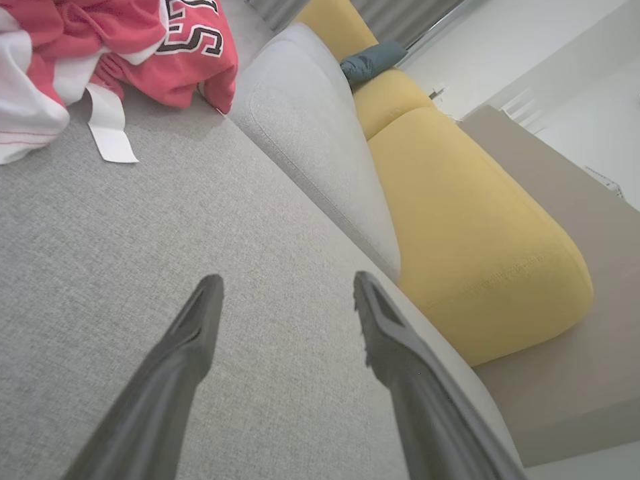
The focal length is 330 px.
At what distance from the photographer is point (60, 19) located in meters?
0.171

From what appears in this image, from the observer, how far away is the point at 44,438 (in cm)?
11.3

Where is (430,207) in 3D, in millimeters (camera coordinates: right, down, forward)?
(326, -97, 1018)

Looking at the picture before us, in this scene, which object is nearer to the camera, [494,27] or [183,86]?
[183,86]

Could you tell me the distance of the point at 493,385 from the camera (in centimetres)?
88.0

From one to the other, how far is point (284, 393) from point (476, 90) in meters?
2.206

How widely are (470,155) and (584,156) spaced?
2.632ft

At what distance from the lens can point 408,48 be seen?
11.167ft

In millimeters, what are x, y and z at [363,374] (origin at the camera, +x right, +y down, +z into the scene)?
(40, 125, 304)

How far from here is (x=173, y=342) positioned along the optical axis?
2.88 inches

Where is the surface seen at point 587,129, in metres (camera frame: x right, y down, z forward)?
(1.249, -0.517, 1.627)

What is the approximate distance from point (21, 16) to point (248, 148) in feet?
0.856

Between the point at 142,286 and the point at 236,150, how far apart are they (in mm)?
224

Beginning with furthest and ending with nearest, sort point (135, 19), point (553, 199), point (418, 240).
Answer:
1. point (553, 199)
2. point (418, 240)
3. point (135, 19)

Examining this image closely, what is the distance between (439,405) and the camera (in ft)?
0.207

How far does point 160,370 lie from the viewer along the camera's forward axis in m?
0.065

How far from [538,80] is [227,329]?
7.022ft

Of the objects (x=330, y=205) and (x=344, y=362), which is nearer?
(x=344, y=362)

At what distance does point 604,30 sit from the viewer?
1.648m

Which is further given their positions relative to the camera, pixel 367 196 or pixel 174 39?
pixel 367 196

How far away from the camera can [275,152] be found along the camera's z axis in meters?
0.609

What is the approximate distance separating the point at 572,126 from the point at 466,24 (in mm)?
1598

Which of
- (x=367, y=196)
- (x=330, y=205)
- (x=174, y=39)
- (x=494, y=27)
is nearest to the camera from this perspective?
(x=174, y=39)
